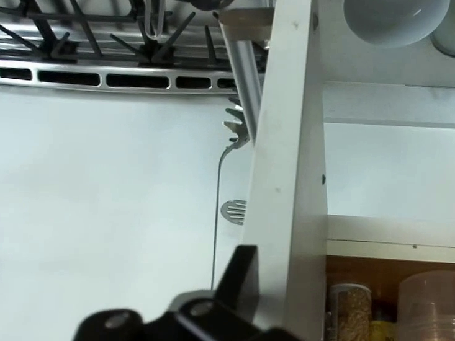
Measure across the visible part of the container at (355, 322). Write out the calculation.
Actual size ≈ 4.7 cm
Endpoints: (331, 323), (370, 322)
Size in pixels = √((370 - 331)² + (323 - 322)²) = 39 px
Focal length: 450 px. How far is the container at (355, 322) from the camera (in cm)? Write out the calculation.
Distance = focal length · actual size / size in pixels = 450 · 4.7 / 39 = 54.2 cm
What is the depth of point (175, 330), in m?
0.11
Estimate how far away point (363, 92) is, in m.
1.00
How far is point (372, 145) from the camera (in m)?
0.95
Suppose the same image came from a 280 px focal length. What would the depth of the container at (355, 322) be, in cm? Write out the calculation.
Distance = focal length · actual size / size in pixels = 280 · 4.7 / 39 = 33.7 cm
